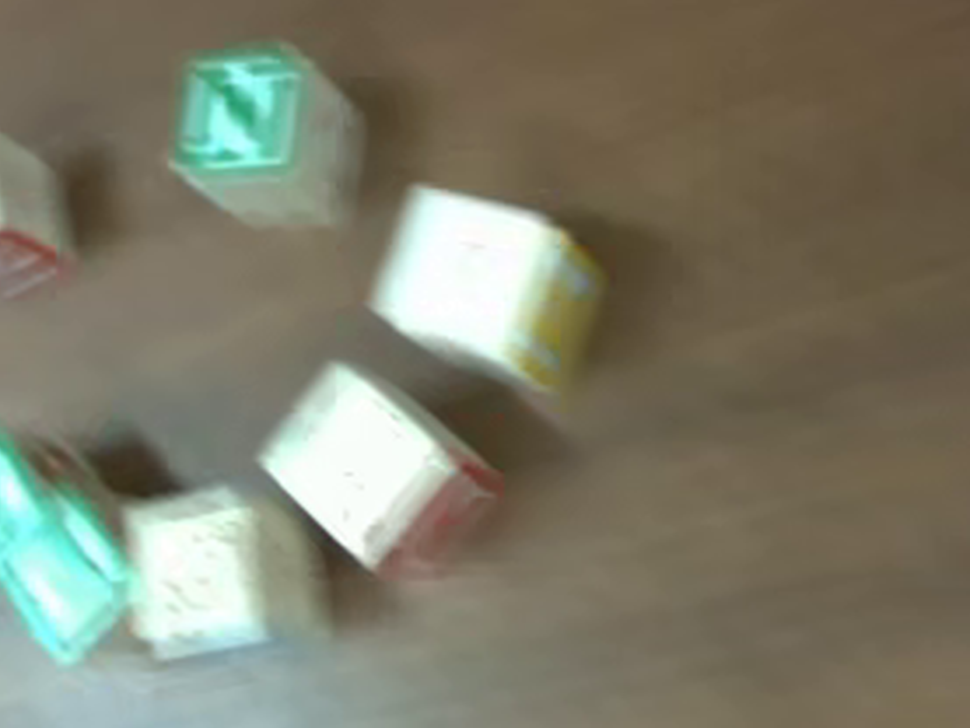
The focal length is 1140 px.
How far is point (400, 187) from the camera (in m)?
0.275
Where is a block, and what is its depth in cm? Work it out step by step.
Location: (365, 463)
Edges: (298, 406), (455, 540)
Size in pixels = √((455 - 298)² + (540 - 406)²) = 206 px
Real size ≈ 4.5 cm
Distance from the camera = focal length · real size / size in pixels = 1140 · 4.5 / 206 = 24.9 cm
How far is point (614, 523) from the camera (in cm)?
24.3
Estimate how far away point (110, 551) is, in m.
0.255
